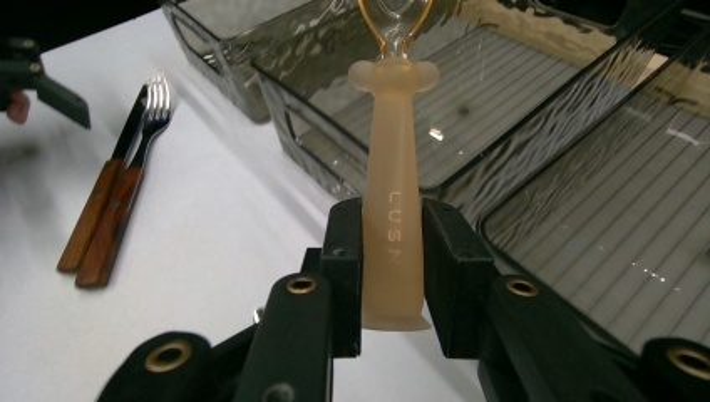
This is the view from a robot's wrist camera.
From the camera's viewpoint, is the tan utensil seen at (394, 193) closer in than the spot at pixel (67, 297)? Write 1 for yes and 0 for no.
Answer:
1
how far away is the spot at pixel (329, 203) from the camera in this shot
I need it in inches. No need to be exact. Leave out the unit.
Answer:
10
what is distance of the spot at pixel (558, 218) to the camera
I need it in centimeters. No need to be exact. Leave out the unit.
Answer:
22
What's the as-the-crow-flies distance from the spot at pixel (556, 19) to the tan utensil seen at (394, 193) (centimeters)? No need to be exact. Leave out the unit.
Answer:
32
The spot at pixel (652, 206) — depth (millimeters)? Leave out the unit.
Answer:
221
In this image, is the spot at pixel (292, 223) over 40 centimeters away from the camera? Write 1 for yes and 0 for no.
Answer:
0
